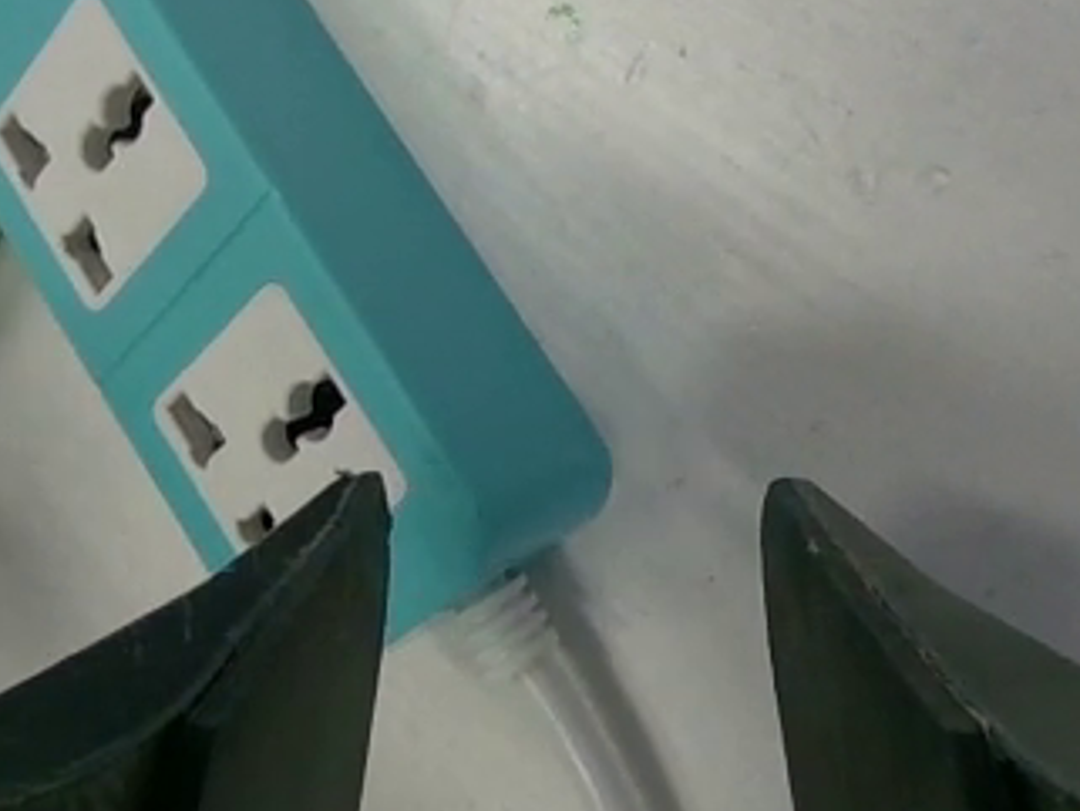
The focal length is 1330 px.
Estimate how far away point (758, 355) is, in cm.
17.3
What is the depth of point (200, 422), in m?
0.189
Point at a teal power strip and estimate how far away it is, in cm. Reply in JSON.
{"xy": [284, 321], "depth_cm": 17.2}
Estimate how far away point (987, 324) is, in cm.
15.8
